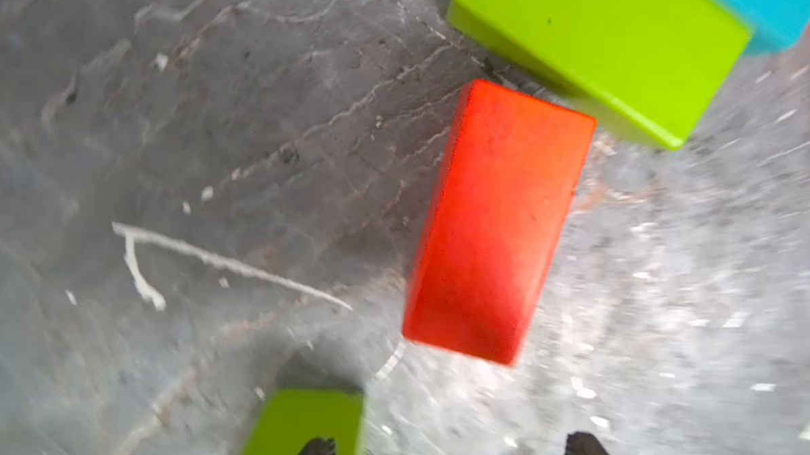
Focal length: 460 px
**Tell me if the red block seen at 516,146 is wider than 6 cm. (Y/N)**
N

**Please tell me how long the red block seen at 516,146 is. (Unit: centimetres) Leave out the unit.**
6

